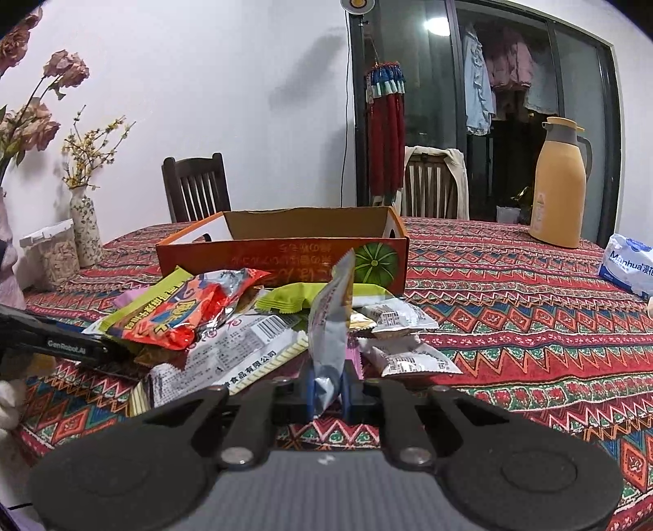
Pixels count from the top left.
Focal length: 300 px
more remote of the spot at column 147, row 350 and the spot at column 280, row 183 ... The spot at column 280, row 183.
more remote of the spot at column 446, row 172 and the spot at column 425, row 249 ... The spot at column 446, row 172.
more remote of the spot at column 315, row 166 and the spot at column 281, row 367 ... The spot at column 315, row 166.
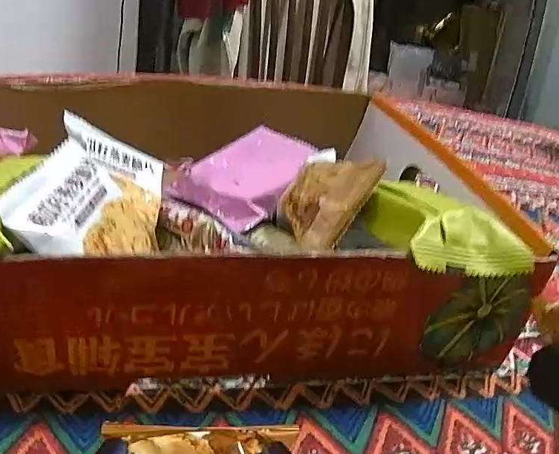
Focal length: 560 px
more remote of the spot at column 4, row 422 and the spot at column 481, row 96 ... The spot at column 481, row 96.
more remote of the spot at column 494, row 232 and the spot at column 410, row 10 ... The spot at column 410, row 10.
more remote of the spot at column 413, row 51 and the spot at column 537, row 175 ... The spot at column 413, row 51.
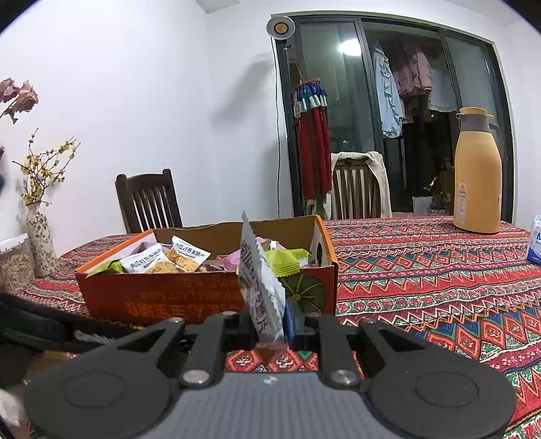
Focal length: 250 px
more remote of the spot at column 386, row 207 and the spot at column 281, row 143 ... The spot at column 281, row 143.
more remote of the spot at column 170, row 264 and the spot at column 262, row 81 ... The spot at column 262, row 81.
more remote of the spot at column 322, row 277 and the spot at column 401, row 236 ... The spot at column 401, row 236.
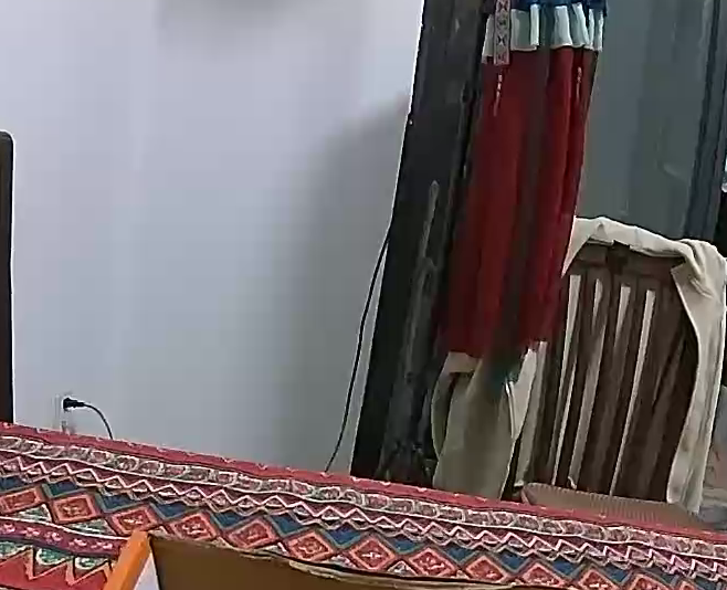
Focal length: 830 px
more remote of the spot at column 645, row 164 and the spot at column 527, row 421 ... The spot at column 645, row 164.
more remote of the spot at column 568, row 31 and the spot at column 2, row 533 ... The spot at column 568, row 31.
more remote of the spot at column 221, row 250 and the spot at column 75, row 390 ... The spot at column 221, row 250.
